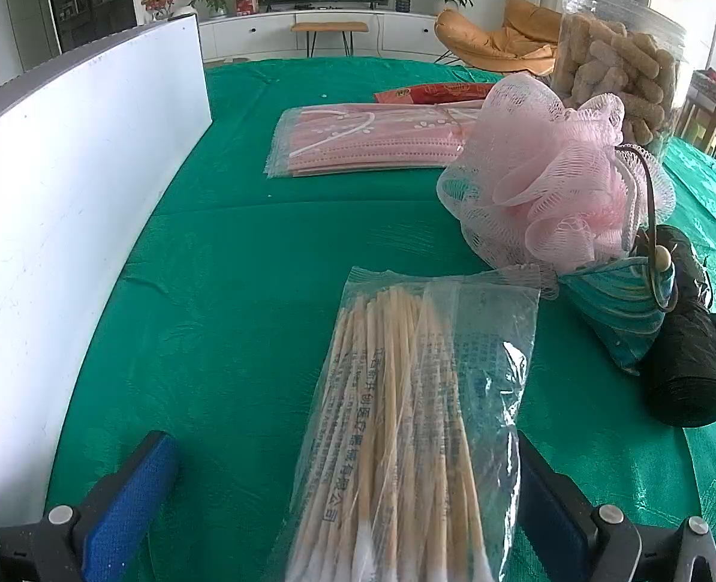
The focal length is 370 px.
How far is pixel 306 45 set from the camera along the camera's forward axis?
6.879 feet

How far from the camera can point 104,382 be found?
0.373ft

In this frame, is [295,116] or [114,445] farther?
[295,116]

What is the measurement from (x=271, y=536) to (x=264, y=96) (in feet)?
1.14

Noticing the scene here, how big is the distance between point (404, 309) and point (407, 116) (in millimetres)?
160

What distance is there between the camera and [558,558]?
0.06 meters

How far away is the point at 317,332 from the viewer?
0.14 m

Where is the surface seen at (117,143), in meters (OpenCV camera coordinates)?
(-0.112, -0.075, 0.140)

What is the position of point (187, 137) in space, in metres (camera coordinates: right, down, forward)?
(-0.116, -0.111, 0.225)

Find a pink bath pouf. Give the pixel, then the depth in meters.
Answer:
[550, 180], 0.113 meters

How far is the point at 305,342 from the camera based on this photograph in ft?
0.43

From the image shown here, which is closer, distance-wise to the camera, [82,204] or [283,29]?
[82,204]

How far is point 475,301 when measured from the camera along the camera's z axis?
122 millimetres

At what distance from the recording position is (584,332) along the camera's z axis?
141 mm

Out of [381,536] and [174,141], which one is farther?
[174,141]

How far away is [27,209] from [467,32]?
6.707 feet

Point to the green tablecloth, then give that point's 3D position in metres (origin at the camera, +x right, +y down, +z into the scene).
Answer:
(220, 288), at (-0.057, -0.002, 0.147)

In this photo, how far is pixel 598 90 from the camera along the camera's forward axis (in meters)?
0.20
